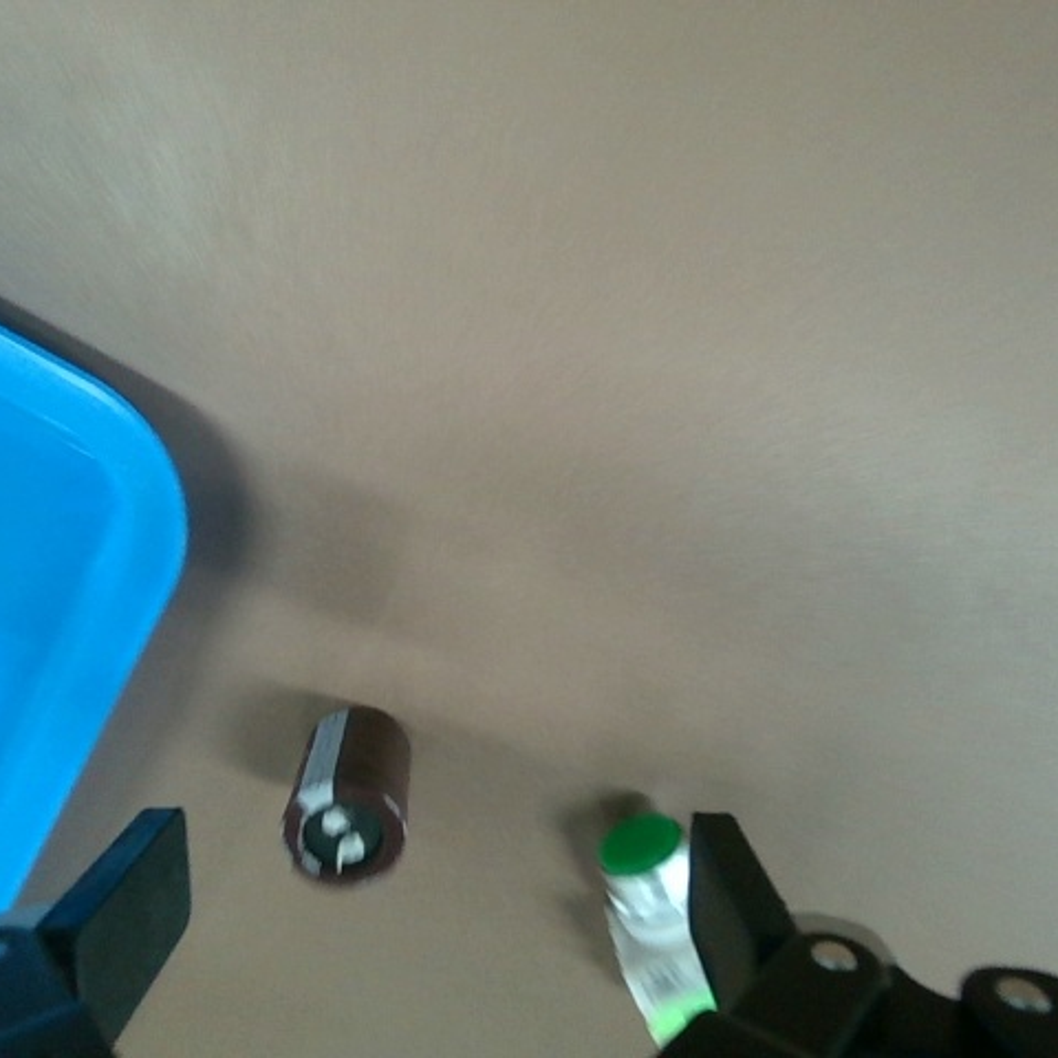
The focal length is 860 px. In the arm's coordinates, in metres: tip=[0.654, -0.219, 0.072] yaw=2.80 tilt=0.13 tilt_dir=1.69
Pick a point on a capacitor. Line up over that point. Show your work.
Capacitor: pixel (344, 816)
Where the gripper would land: (439, 703)
Gap right in the picture ~ -0.022 m
Gap up in the picture ~ -0.010 m
Picture right, in the arm's axes = (cos(yaw), sin(yaw)) = (cos(2.80), sin(2.80)) = (-0.942, 0.335)
Picture up, in the arm's axes = (-sin(yaw), cos(yaw)) = (-0.335, -0.942)
Move = gap right * picture right + gap up * picture up = -0.022 * (-0.942, 0.335) + (-0.010) * (-0.335, -0.942) = (0.024, 0.002) m
New position = tip + move = (0.654, -0.219) + (0.024, 0.002) = (0.678, -0.217) m
Distance to move = sqrt(0.024**2 + 0.002**2) = 0.024 m
Lined up already (within 0.02 m)? 0.024 >= 0.02, so no
